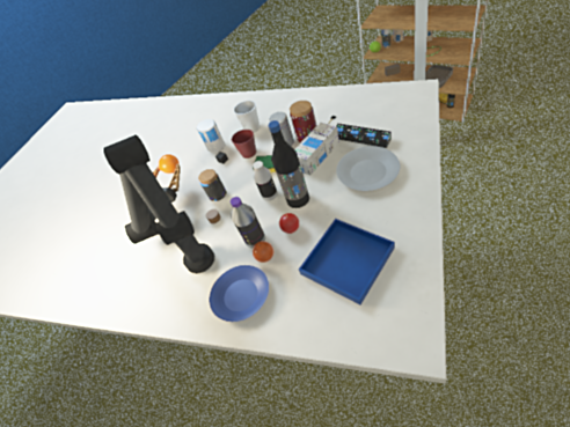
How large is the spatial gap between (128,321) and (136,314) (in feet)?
0.086

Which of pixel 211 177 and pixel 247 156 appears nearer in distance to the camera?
pixel 211 177

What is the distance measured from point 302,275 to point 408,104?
31.04 inches

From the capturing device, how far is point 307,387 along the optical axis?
170.9 centimetres

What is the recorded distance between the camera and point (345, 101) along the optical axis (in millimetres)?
1474

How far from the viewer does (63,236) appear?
136.0cm

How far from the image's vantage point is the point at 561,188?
2.016 meters

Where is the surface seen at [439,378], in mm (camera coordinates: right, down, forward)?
(325, 346, 782)

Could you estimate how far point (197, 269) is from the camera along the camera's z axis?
1087 mm

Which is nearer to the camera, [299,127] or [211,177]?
[211,177]

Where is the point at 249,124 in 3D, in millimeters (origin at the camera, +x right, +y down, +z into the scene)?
(-134, -345, 1445)

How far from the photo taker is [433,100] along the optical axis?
1.350 m

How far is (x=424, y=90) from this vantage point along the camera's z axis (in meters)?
1.398

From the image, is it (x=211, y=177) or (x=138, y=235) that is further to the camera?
(x=211, y=177)

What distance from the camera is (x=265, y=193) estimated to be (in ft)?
3.942

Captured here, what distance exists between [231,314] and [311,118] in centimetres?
69.7

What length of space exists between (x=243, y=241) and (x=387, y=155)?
0.536 meters
